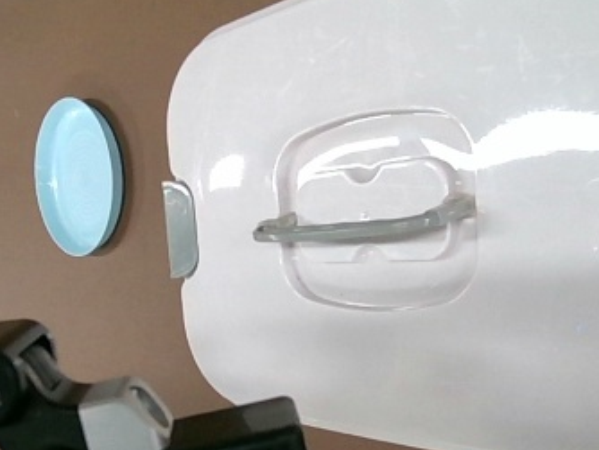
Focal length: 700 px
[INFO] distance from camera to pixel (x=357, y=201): 0.36 m
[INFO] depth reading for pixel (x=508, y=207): 0.30 m
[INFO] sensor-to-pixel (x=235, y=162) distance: 0.42 m
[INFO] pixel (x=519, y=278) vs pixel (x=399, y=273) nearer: pixel (x=519, y=278)
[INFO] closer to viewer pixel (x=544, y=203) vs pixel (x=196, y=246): pixel (x=544, y=203)
